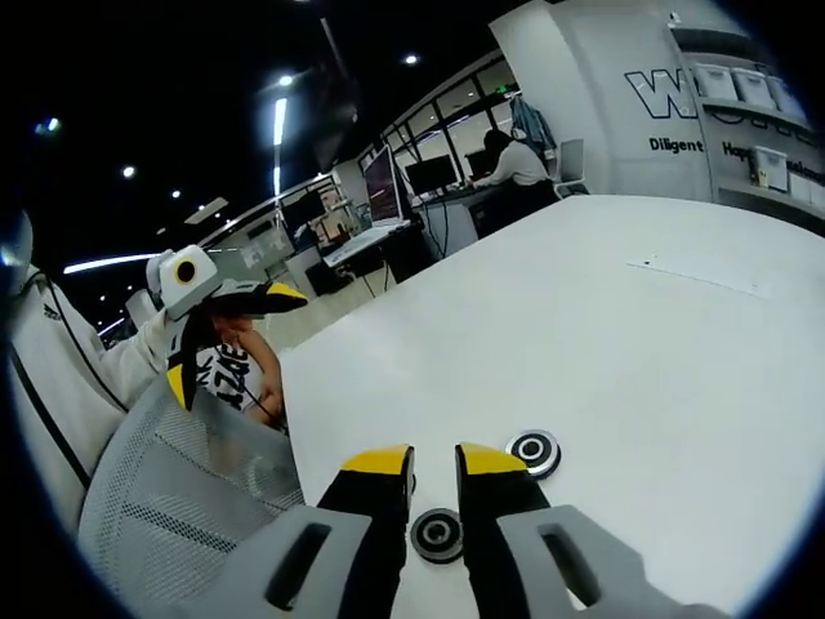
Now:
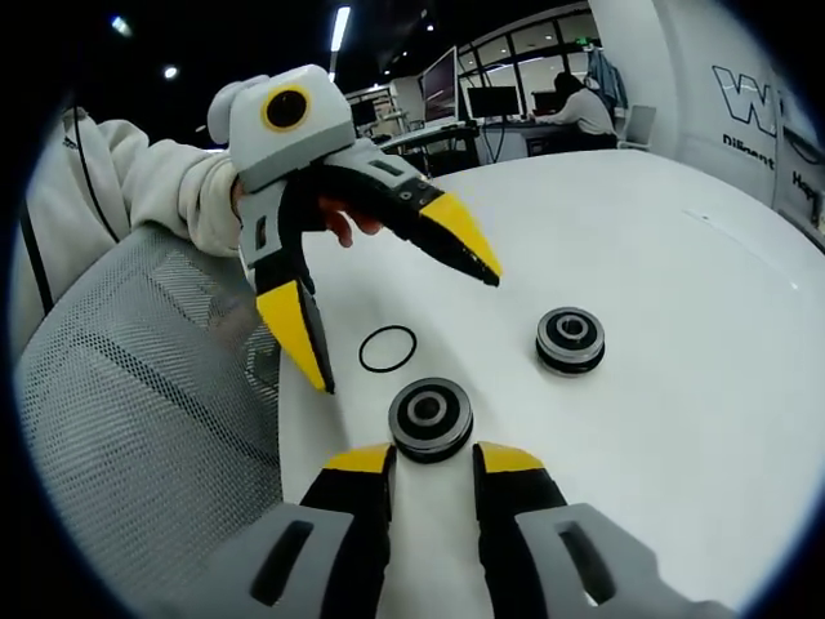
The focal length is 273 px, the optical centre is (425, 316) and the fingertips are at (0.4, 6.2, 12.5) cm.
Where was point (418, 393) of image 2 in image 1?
[427, 522]
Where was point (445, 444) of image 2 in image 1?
[450, 554]
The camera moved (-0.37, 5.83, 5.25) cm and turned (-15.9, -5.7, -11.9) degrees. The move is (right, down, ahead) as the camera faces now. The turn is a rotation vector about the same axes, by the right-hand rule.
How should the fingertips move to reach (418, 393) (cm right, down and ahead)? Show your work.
Same point in image 1: (427, 522)
Lens distortion: too large to triangulate
Depth ≈ 13.4 cm
Right of the camera = (x - centre x) · depth / focal length = (418 - 425) · 13.4 / 273 = -0.3 cm
Down from the camera = (y - centre y) · depth / focal length = (393 - 316) · 13.4 / 273 = 3.8 cm
From the fingertips = (right, down, depth) - fingertips = (-0.3, 3.8, 13.4) - (0.4, 6.2, 12.5) = (-0.7, -2.4, 0.9) cm
Would the fingertips close on that exact spot? no
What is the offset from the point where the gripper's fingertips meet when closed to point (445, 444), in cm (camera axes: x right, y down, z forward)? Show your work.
Same point in image 1: (450, 554)
Lens distortion: too large to triangulate
Depth ≈ 11.2 cm
Right of the camera ≈ 0.9 cm
Down from the camera ≈ 5.7 cm
From the fingertips = (right, down, depth) - fingertips = (0.9, 5.7, 11.2) - (0.4, 6.2, 12.5) = (0.5, -0.5, -1.3) cm
Would the fingertips close on that exact spot? yes
